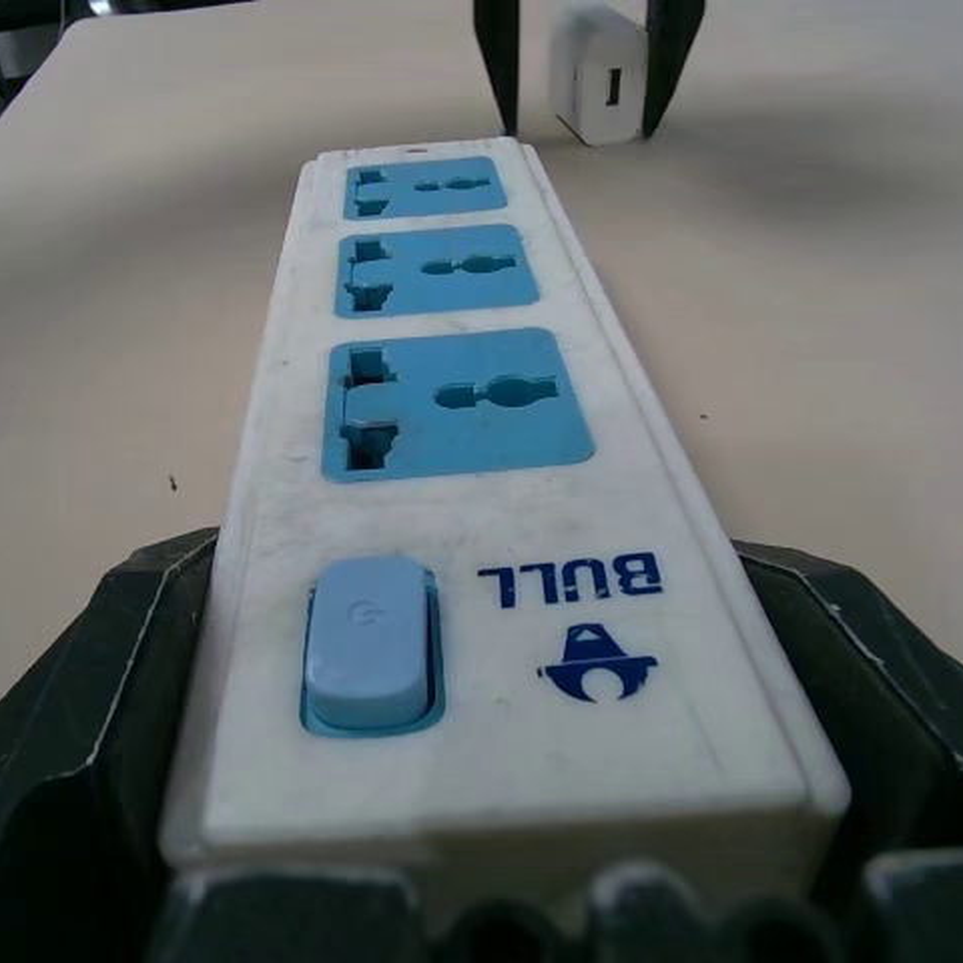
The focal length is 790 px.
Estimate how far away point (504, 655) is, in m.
0.070
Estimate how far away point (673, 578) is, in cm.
7.5
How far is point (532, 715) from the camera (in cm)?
6.6
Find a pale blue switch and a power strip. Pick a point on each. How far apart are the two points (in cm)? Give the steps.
Pale blue switch: pixel (368, 673), depth ≈ 6.6 cm
Power strip: pixel (494, 671), depth ≈ 6.9 cm
Gap in the image plane ≈ 1.1 cm
Depth gap = 6.9 - 6.6 = 0.3 cm
Distance = √(gap in the image plane² + depth gap²) = √(1.1² + 0.3²) = 1.1 cm
